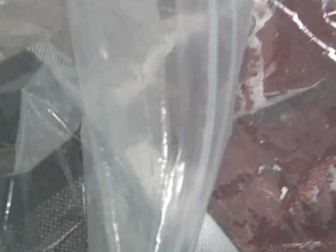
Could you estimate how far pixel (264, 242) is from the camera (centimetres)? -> The camera is 18.5 centimetres from pixel (264, 242).
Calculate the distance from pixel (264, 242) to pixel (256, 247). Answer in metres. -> Estimated: 0.005 metres.
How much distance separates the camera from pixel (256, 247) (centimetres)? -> About 18.3 centimetres.
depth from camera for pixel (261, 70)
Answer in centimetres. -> The camera is 24.0 centimetres from pixel (261, 70).
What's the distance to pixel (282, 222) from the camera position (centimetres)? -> Roughly 19.2 centimetres from the viewpoint.
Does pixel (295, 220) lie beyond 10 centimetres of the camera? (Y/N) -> Y
